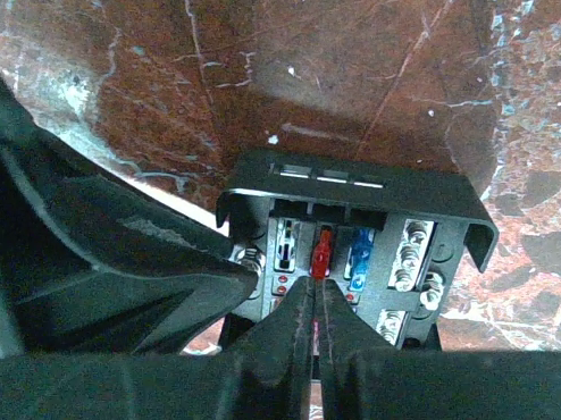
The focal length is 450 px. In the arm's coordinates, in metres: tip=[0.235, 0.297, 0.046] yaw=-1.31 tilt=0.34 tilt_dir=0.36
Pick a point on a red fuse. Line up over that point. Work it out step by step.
Red fuse: at (320, 255)
Going straight down, the gripper lands at: (303, 268)
Error right in the image ≈ 0.006 m
Error up in the image ≈ 0.009 m
Image right, in the arm's axes = (cos(yaw), sin(yaw)) = (cos(-1.31), sin(-1.31)) = (0.258, -0.966)
Image up, in the arm's axes = (-sin(yaw), cos(yaw)) = (0.966, 0.258)
Move = error right × image right + error up × image up = 0.006 × (0.258, -0.966) + 0.009 × (0.966, 0.258) = (0.010, -0.003) m
New position = tip + move = (0.235, 0.297) + (0.010, -0.003) = (0.245, 0.294) m
Length of the move = √(0.010² + (-0.003)²) = 0.010 m
Lined up to begin with (within 0.02 m)? 0.010 < 0.02, so yes
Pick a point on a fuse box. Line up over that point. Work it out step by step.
Fuse box: at (357, 238)
Going straight down, the gripper lands at: (303, 268)
Error right in the image ≈ 0.018 m
Error up in the image ≈ 0.013 m
Image right, in the arm's axes = (cos(yaw), sin(yaw)) = (cos(-1.31), sin(-1.31)) = (0.258, -0.966)
Image up, in the arm's axes = (-sin(yaw), cos(yaw)) = (0.966, 0.258)
Move = error right × image right + error up × image up = 0.018 × (0.258, -0.966) + 0.013 × (0.966, 0.258) = (0.017, -0.014) m
New position = tip + move = (0.235, 0.297) + (0.017, -0.014) = (0.252, 0.283) m
Length of the move = √(0.017² + (-0.014)²) = 0.022 m
Lined up to begin with (within 0.02 m)? 0.022 ≥ 0.02, so no
